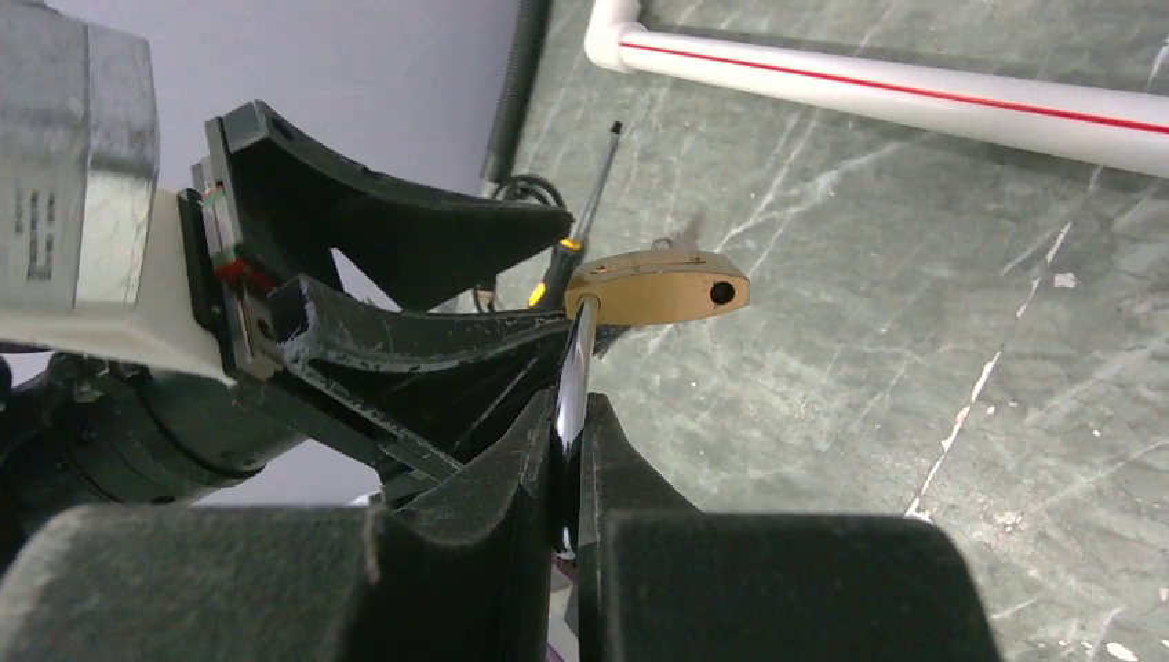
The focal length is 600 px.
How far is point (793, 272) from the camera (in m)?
0.336
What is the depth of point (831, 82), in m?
0.288
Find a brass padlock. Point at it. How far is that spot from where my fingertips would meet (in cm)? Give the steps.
Where the fingertips would meet: pixel (572, 403), depth ≈ 14.9 cm
Brass padlock: pixel (667, 286), depth ≈ 18.6 cm
Forward = object depth − fingertip depth = 18.6 − 14.9 = 3.7 cm
Right of the fingertips ≈ 2.8 cm
Down from the fingertips ≈ -3.2 cm
Distance = √(forward² + right² + down²) = √(3.7² + 2.8² + (-3.2)²) = 5.6 cm
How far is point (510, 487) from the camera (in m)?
0.084
